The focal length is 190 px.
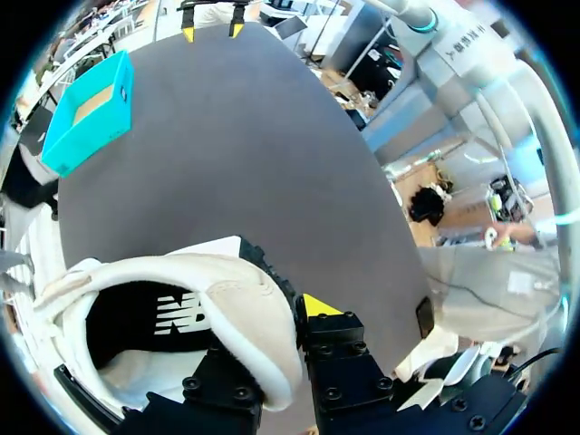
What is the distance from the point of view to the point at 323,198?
454 millimetres

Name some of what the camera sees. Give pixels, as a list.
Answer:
- shoe [173,290]

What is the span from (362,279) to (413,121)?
63.3 centimetres

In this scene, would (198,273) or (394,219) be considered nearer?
(198,273)

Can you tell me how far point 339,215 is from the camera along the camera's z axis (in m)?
0.456

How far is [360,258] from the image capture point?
44.9cm

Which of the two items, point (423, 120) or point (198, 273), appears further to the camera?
point (423, 120)

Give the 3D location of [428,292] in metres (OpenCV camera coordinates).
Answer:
(0.481, 0.242, 0.499)

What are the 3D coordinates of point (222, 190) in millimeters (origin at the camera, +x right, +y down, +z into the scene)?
(-142, -68, 394)

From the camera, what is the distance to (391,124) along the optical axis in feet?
2.163

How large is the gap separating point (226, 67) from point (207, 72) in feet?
0.213

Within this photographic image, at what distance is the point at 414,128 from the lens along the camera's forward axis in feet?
1.922

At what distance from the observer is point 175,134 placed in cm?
38.6

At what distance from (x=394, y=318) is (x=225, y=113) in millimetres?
743

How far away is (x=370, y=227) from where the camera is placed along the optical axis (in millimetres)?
475

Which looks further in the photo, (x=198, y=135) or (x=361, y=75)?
(x=361, y=75)

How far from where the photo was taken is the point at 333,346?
0.070m
